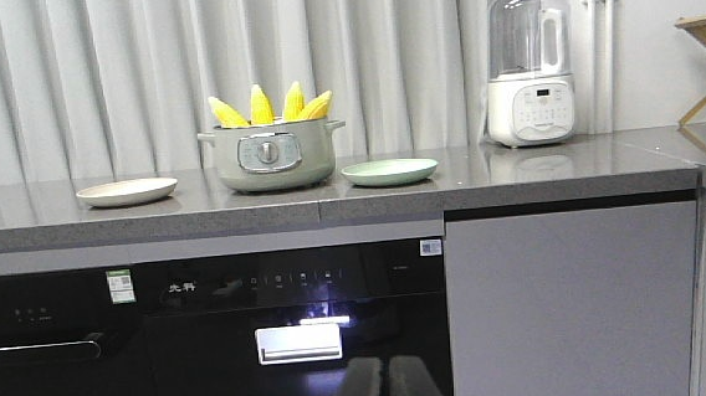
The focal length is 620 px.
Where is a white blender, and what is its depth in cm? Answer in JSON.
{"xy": [531, 82], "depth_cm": 148.4}
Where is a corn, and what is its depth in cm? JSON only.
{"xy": [225, 112], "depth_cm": 128.4}
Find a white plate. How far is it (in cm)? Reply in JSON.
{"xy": [128, 193], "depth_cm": 121.1}
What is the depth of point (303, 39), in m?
1.634
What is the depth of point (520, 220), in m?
1.133
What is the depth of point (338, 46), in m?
1.658
